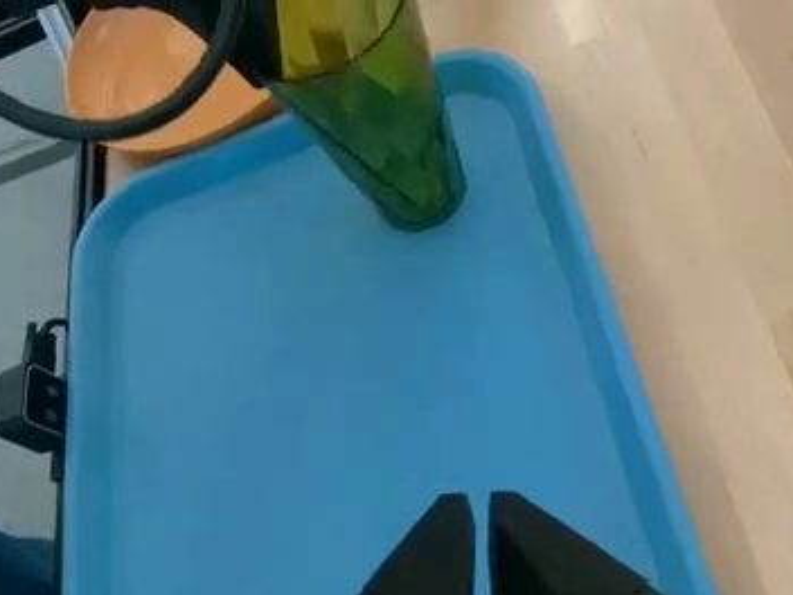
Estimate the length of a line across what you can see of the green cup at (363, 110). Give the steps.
True span ≈ 7.4 cm
Edges: (310, 125), (438, 90)
Span in pixels = √((438 - 310)² + (125 - 90)²) = 133 px
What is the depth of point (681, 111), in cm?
45.7
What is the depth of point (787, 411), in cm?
36.9
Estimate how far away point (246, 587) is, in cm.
42.6
